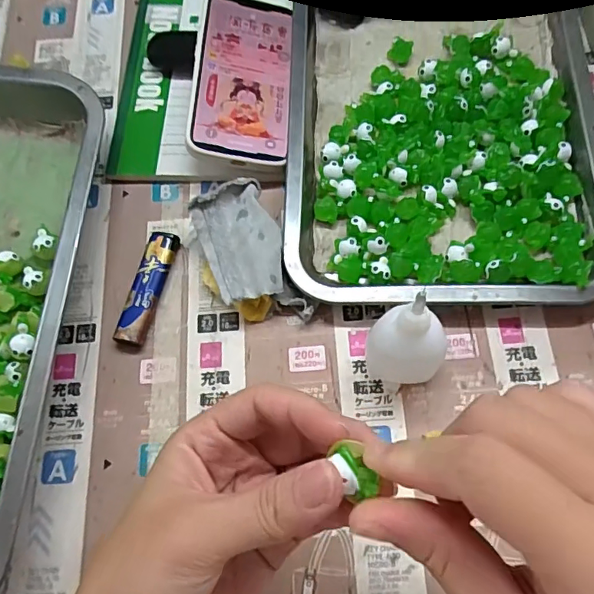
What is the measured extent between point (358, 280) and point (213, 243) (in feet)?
0.32

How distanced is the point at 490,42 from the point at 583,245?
0.18m

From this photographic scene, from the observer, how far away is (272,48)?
1.292ft

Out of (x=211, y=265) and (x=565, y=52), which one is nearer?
(x=211, y=265)

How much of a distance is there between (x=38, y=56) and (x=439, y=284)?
38.7 centimetres

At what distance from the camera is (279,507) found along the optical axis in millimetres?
163

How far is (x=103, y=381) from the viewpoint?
322 millimetres

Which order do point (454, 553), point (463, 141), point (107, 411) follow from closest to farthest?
point (454, 553), point (107, 411), point (463, 141)

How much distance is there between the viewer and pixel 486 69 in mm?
375

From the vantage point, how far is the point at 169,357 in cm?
32.4

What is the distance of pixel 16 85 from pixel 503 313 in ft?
1.25

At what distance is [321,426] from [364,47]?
1.146ft

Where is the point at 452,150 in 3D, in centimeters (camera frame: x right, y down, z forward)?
(10.9, -10.3, 35.1)

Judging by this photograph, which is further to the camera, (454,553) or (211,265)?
(211,265)

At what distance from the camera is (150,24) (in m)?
0.43

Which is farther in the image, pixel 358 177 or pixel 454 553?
pixel 358 177

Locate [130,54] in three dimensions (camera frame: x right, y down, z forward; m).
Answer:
(-0.139, -0.201, 0.429)

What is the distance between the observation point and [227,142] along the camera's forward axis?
1.151 feet

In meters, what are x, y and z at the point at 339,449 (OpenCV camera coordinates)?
(0.014, 0.052, 0.167)

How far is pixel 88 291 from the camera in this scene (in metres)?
0.35

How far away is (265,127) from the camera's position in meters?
0.36

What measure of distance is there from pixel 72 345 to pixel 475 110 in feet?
1.06

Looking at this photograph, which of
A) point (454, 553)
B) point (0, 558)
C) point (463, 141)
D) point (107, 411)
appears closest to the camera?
point (454, 553)
